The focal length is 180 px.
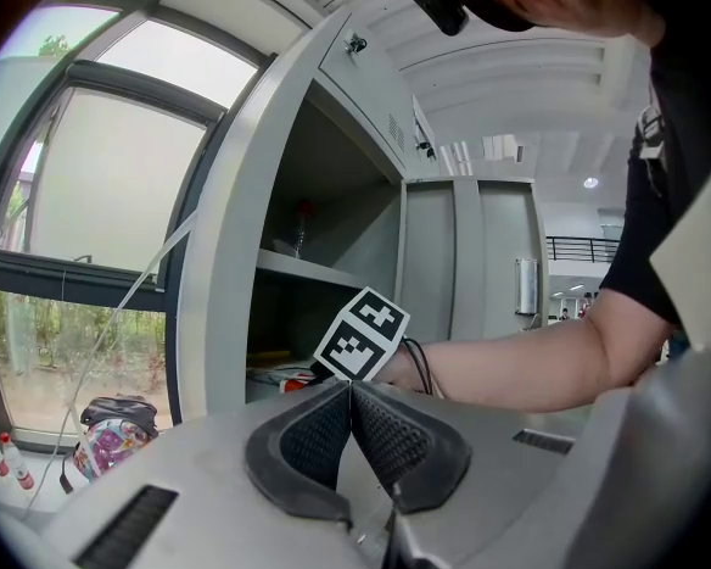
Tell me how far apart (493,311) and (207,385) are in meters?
0.361

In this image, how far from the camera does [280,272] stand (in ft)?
0.630

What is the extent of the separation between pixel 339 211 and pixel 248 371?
42.8cm

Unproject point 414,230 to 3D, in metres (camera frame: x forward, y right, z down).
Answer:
(0.327, 0.109, -0.099)

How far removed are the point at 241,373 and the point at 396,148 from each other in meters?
0.421

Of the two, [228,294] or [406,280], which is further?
[406,280]

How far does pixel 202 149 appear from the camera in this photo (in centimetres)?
52.9

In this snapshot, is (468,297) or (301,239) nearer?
(468,297)

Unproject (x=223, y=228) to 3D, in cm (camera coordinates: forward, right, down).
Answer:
(10.1, -8.6, -3.8)

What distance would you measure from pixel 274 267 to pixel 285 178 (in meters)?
0.305

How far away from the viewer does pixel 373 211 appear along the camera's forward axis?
396 mm

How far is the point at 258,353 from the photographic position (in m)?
0.390

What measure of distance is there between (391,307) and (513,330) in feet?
0.709

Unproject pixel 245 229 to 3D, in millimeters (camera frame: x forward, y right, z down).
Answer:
(113, -76, -39)

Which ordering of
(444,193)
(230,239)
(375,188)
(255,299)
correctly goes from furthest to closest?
(255,299) → (375,188) → (444,193) → (230,239)

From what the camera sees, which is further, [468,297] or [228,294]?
[468,297]

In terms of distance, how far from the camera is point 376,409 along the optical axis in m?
0.080

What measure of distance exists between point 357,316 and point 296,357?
359 mm

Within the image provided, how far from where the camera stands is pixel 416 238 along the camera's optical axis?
32.4cm

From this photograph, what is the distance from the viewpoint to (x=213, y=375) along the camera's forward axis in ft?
0.309

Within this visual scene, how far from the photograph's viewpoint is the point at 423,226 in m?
0.321

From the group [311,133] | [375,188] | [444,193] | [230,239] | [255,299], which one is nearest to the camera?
[230,239]

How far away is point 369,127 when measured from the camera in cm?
23.7
